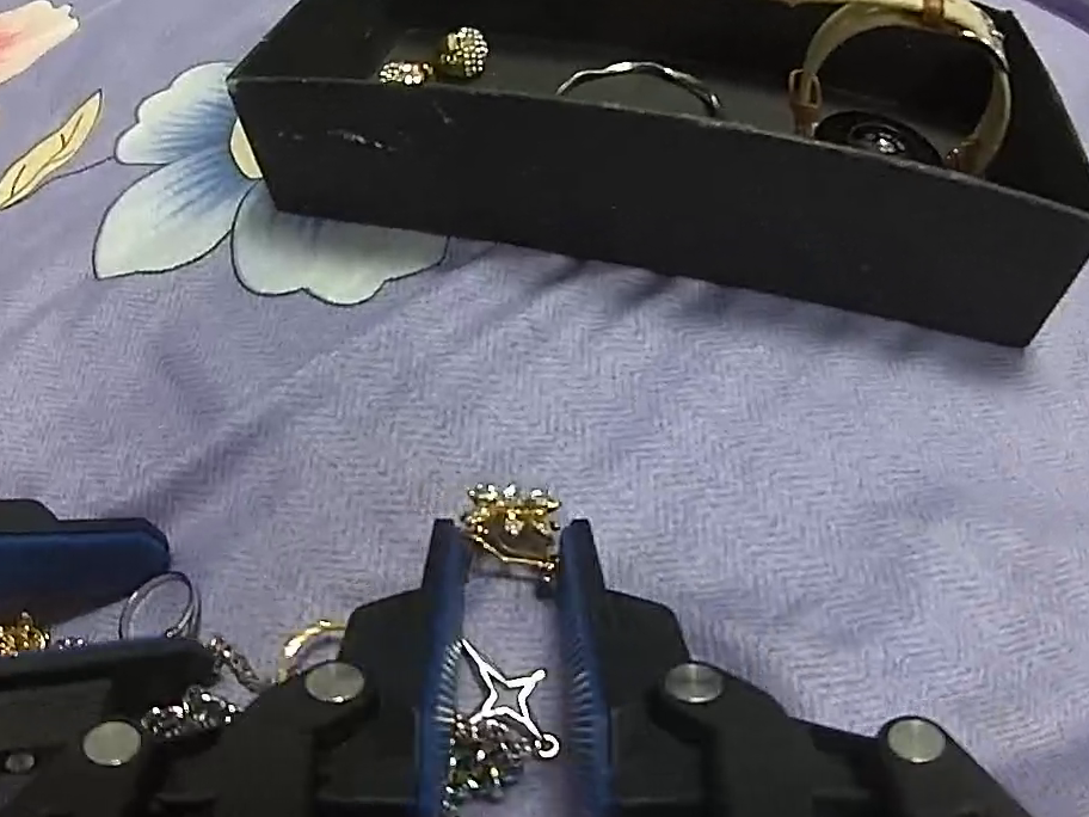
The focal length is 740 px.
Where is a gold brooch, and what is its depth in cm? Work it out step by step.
Location: (514, 518)
Endpoints: (461, 518), (558, 535)
Apparent span = √((558 - 461)² + (535 - 518)²) = 98 px
Real span ≈ 1.8 cm
Depth = focal length · real span / apparent span = 740 · 1.8 / 98 = 13.6 cm
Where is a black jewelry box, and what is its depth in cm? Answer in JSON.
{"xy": [627, 189], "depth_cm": 14.6}
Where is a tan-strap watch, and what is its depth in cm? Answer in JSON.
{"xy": [915, 56], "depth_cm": 18.2}
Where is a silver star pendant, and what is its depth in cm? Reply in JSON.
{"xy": [500, 690], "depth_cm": 11.0}
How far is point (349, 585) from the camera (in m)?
0.12
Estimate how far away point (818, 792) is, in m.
0.06
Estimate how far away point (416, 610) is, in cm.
9.7
